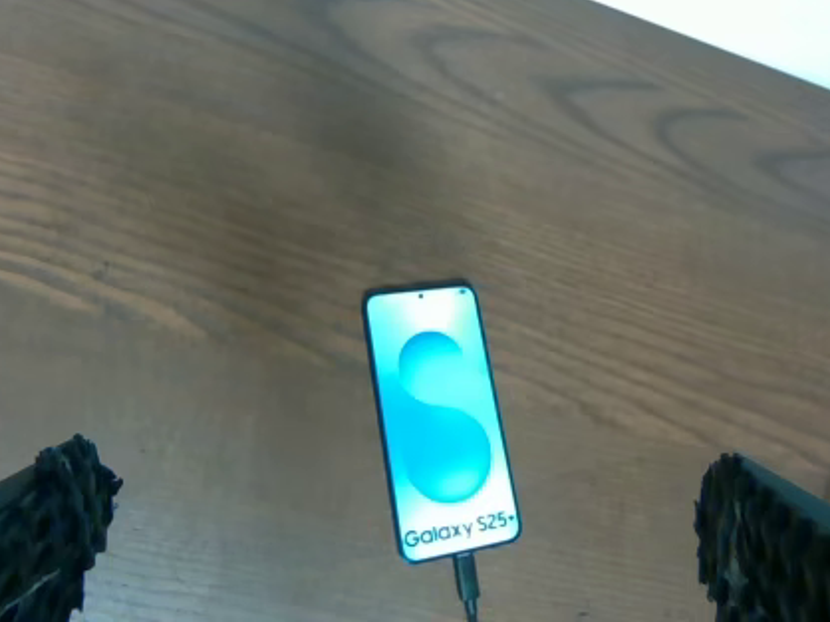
the phone near column 453, row 501 alignment move from the gripper axis = Right 1.1 inches, then down 8.6 inches
axial distance tip to the phone near column 453, row 501 = 8.1 inches
